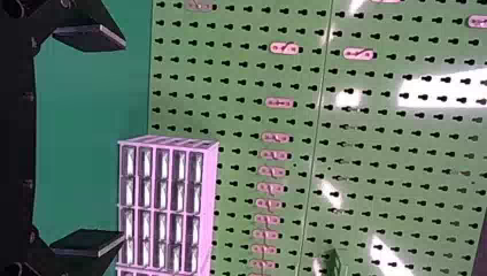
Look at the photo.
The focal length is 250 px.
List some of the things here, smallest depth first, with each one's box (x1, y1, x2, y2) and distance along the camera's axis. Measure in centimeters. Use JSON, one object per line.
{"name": "pink drawer organizer", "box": [116, 136, 218, 276], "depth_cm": 60.7}
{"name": "pink plastic hook", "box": [343, 47, 376, 61], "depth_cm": 66.6}
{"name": "pink plastic hook", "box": [270, 43, 300, 55], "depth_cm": 67.8}
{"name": "green pegboard", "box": [149, 0, 487, 276], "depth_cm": 68.6}
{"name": "pink plastic hook", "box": [265, 97, 294, 109], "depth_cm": 70.3}
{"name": "pink plastic hook", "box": [262, 132, 291, 144], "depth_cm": 71.9}
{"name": "pink plastic hook", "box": [261, 150, 289, 161], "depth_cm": 72.5}
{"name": "pink plastic hook", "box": [258, 166, 286, 178], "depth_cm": 73.6}
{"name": "pink plastic hook", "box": [257, 183, 285, 195], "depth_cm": 73.7}
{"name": "pink plastic hook", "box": [256, 199, 283, 210], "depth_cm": 74.5}
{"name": "pink plastic hook", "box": [255, 214, 280, 225], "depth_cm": 75.1}
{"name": "pink plastic hook", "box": [253, 230, 279, 240], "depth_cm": 75.6}
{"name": "pink plastic hook", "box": [252, 245, 277, 254], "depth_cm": 76.5}
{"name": "pink plastic hook", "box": [249, 260, 276, 269], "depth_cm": 77.2}

